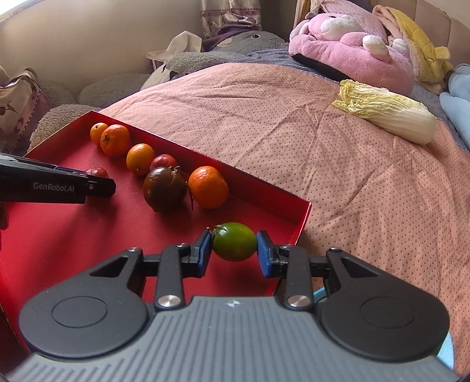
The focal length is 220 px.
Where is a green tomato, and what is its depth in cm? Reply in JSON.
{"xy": [234, 241], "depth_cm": 12.9}
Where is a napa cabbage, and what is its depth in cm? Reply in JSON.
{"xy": [387, 113], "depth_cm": 30.1}
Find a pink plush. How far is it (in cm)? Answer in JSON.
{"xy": [352, 40], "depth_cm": 39.0}
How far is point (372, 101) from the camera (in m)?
0.32
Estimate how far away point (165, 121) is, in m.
0.30
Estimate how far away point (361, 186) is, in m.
0.23
